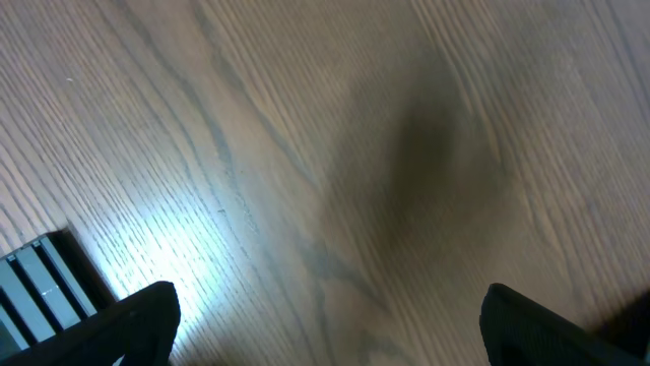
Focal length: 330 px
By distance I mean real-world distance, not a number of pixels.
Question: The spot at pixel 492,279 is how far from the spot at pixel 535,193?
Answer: 10.4 cm

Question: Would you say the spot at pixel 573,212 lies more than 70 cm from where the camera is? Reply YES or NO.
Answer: NO

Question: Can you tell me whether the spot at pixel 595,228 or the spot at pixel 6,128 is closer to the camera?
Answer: The spot at pixel 6,128

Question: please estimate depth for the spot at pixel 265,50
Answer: 31.3 cm

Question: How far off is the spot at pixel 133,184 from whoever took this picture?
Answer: 29.0 cm

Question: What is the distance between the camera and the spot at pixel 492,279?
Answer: 34.2 cm

